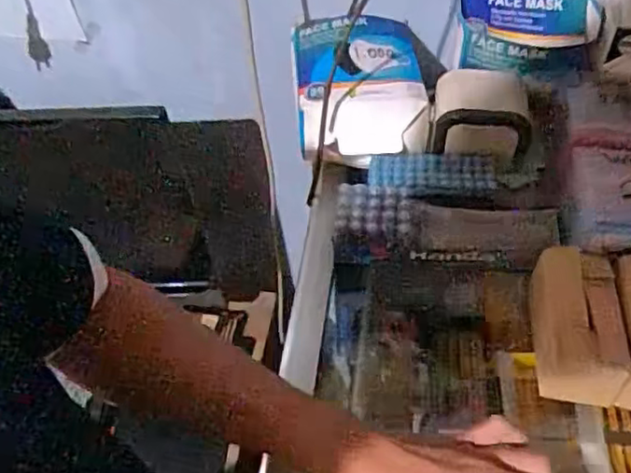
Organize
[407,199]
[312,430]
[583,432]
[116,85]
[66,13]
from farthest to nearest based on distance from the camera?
[116,85] → [66,13] → [583,432] → [407,199] → [312,430]

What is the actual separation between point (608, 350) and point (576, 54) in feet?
0.903

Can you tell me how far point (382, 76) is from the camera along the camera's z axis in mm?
579

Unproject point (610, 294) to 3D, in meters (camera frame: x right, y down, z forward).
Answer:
(0.220, 0.043, 0.459)

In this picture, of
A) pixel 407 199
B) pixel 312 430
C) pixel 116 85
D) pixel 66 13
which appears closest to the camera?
pixel 312 430

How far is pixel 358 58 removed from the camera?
0.599 metres

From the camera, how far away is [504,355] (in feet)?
2.186

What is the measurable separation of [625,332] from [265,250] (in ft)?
1.607

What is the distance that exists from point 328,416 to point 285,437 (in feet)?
0.105

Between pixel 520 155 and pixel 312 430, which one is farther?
pixel 520 155

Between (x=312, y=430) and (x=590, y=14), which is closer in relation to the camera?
(x=312, y=430)

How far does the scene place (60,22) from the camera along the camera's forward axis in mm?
704

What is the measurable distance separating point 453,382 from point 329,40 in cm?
38.2

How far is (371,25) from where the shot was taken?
0.616m

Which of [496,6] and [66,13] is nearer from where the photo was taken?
[496,6]

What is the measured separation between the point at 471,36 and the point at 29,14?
0.481 m

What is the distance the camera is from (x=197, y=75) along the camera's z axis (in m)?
0.746

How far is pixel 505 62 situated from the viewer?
56.6 centimetres

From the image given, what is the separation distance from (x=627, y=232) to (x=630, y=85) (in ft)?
0.489

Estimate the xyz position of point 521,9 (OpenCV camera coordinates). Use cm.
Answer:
(20.0, -22.0, 57.8)

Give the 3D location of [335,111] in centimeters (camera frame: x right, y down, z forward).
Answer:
(1.9, -11.5, 56.7)

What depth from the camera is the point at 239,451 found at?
1.479ft

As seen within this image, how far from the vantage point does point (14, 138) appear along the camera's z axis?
62.7 cm
